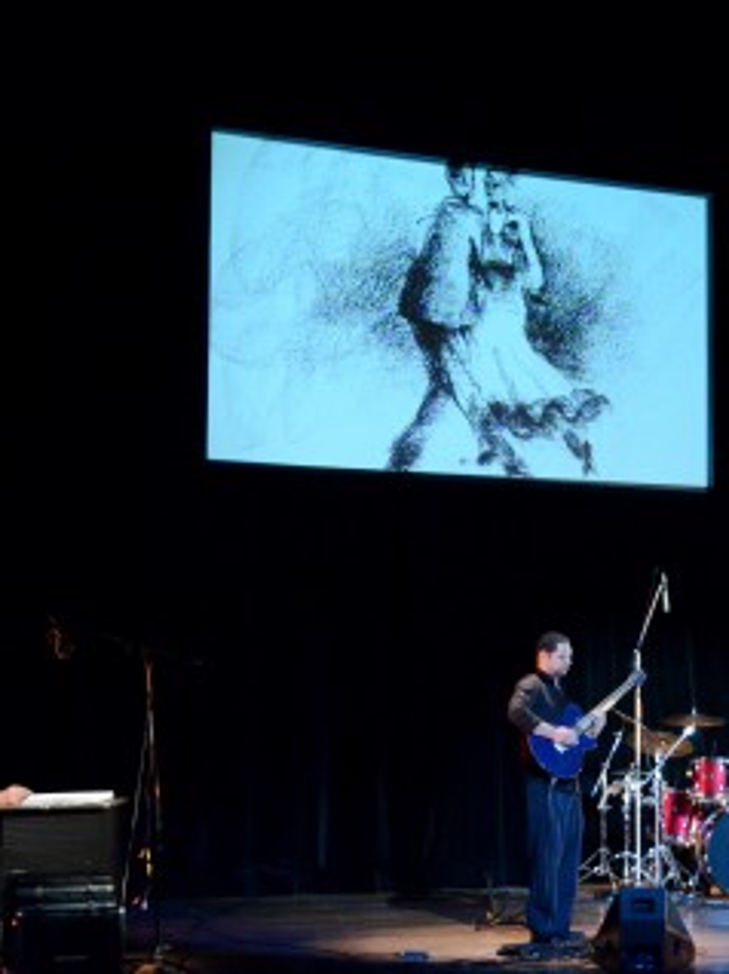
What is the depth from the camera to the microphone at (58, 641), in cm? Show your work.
Edges: (53, 616), (64, 661)
True size parallel to the image plane: about 19.3 cm
Size in the image = sqrt((64 - 53)^2 + (661 - 616)^2) = 46 px
Focal length: about 1790 px
Distance = focal length * true size / size in the image = 1790 * 19.3 / 46 = 751.0 cm
